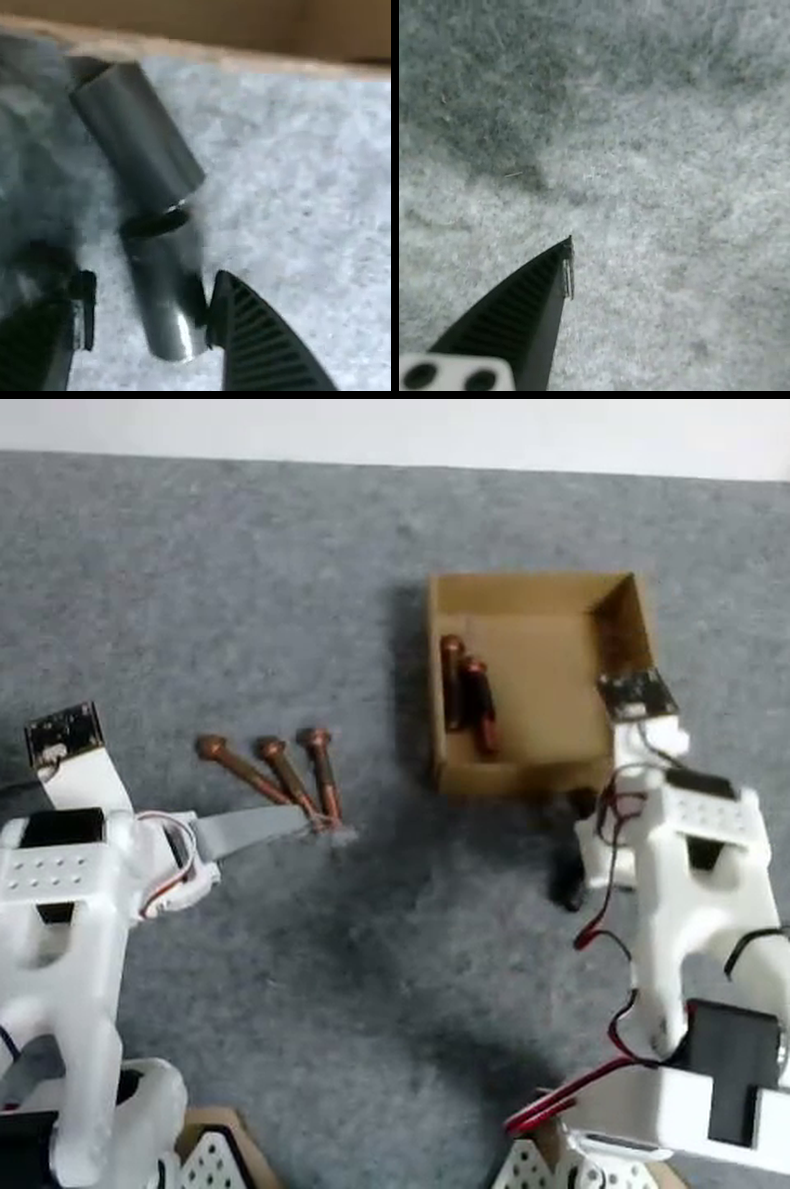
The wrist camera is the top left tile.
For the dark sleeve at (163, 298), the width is 1.7 centimeters.
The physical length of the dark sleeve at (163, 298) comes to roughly 3.8 centimeters.
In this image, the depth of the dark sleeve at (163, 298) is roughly 12.0 centimeters.
